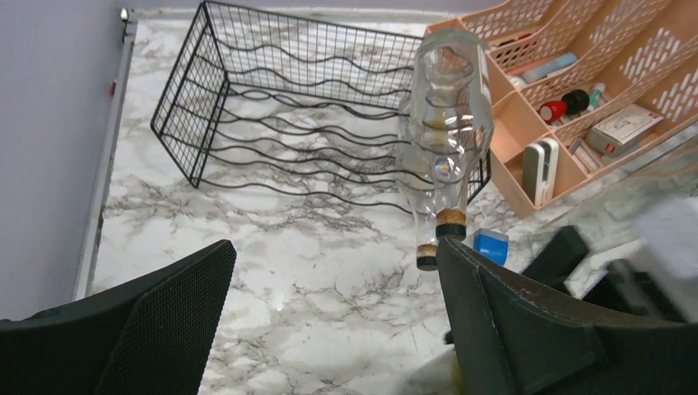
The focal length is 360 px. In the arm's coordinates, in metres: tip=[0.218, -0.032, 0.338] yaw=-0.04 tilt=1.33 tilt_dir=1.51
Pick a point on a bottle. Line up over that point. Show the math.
Bottle: pixel (452, 123)
Going straight down, the gripper lands at: (315, 331)
Gap right in the image ≈ 0.127 m
Gap up in the image ≈ 0.182 m
Image right, in the arm's axes = (cos(yaw), sin(yaw)) = (cos(-0.04), sin(-0.04)) = (0.999, -0.040)
Image up, in the arm's axes = (-sin(yaw), cos(yaw)) = (0.040, 0.999)
Move = gap right · image right + gap up · image up = 0.127 · (0.999, -0.040) + 0.182 · (0.040, 0.999) = (0.134, 0.177) m
New position = tip + move = (0.218, -0.032) + (0.134, 0.177) = (0.352, 0.145) m
Length of the move = √(0.134² + 0.177²) = 0.222 m
Lined up before moving (within 0.02 m)? 0.222 ≥ 0.02, so no
